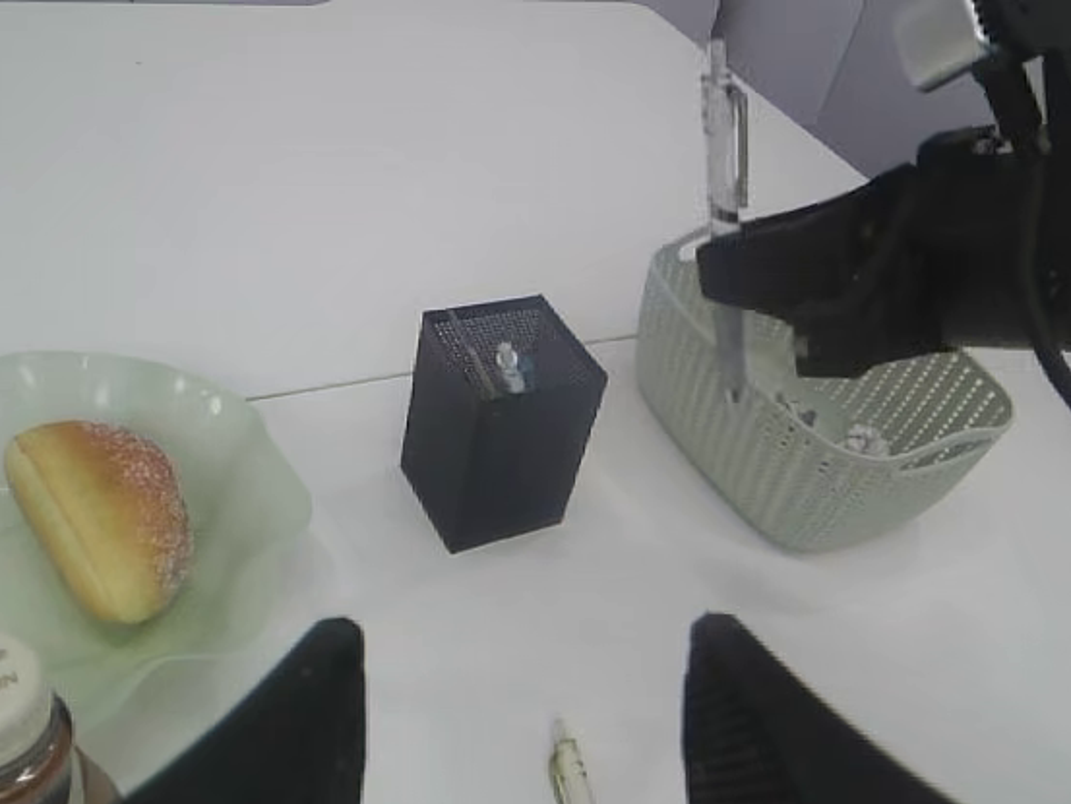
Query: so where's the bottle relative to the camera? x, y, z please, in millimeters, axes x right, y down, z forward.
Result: (-126, 88, 242)
